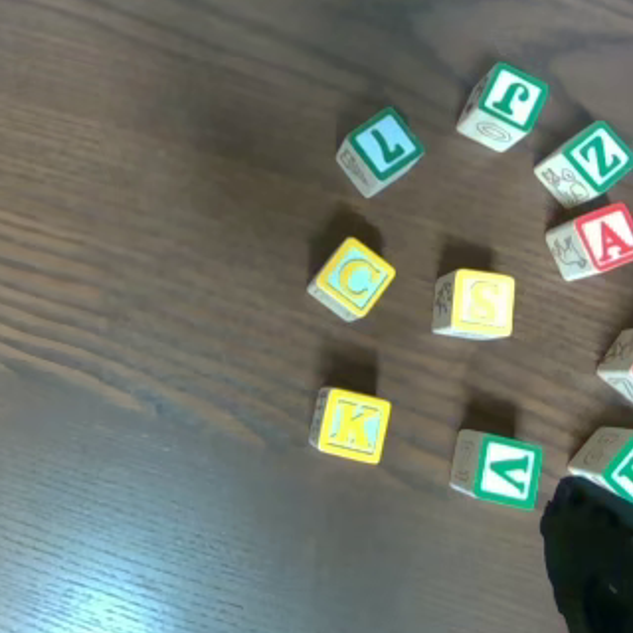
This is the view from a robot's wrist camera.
### Does the width of the yellowish cube @ (351, 283) exceed 2 cm?
yes

### What's the camera's distance to the yellowish cube @ (351, 283) in centimetres? Number only.
31.4

